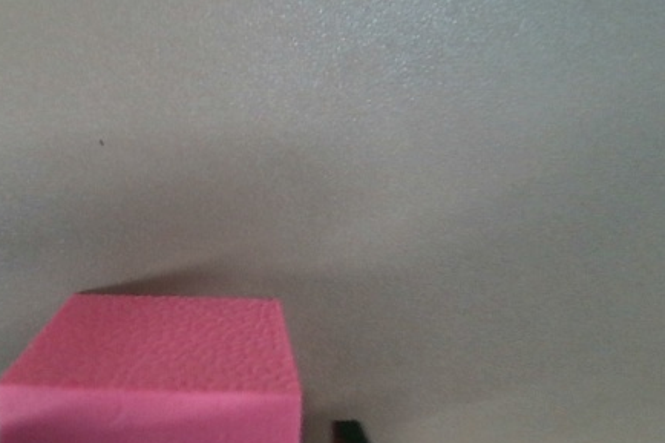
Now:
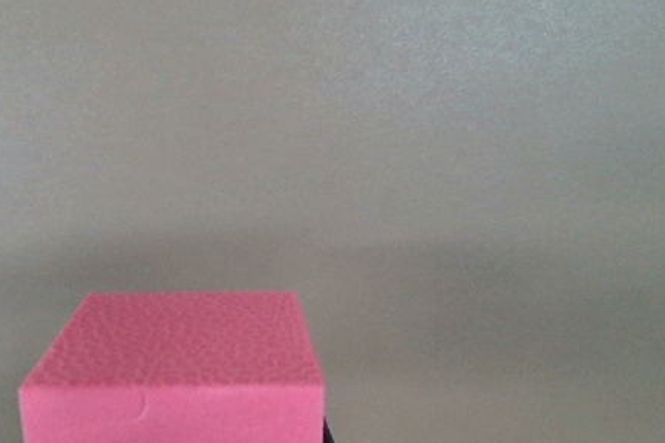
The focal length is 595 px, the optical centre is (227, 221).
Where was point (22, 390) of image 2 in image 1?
moved
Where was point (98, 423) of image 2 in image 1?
moved
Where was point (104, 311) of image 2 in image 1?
moved
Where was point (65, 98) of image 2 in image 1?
out of view
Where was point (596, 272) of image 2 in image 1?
out of view
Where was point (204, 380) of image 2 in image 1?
moved
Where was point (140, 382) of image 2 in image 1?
moved
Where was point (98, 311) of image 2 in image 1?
moved
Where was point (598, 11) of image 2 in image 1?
out of view
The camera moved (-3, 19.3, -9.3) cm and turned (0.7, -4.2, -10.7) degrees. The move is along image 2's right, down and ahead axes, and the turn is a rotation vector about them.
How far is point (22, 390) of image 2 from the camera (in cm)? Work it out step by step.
In image 1: it moved, so can't triangulate
Depth by eye: about 12.0 cm
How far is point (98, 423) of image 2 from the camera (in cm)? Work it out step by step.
In image 1: it moved, so can't triangulate
Depth by eye: about 12.0 cm
